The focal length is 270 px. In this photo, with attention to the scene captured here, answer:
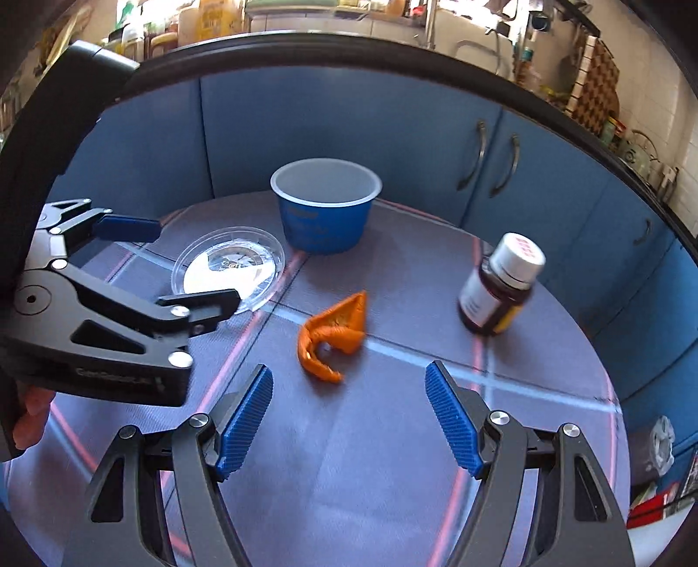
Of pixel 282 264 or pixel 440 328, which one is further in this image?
pixel 282 264

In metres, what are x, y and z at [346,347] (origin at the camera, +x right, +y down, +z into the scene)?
(-0.002, 0.030, 0.153)

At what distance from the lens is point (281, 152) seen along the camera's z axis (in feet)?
0.906

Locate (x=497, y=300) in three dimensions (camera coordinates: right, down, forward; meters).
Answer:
(0.094, 0.003, 0.151)

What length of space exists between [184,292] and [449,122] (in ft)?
1.118

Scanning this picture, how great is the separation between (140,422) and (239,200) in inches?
9.04

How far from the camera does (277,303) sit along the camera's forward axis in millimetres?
178

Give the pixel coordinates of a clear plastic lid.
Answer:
(229,268)

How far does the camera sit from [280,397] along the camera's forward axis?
13.8cm

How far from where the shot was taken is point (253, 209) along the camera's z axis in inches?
9.74

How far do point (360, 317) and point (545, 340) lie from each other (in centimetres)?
16.2

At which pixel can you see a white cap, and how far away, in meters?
[519, 258], 0.134 meters

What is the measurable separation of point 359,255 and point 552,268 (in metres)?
0.592

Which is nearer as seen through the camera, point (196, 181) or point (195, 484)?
point (195, 484)

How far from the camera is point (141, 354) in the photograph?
0.065 metres

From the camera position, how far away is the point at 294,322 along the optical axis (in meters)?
0.170

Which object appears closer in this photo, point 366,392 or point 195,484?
point 195,484

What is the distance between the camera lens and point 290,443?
12.2 centimetres

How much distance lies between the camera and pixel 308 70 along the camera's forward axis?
0.204 m

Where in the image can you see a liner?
[660, 445]

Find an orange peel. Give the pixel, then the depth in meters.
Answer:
(334, 338), 0.149 meters

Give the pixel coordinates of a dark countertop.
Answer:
[349,48]
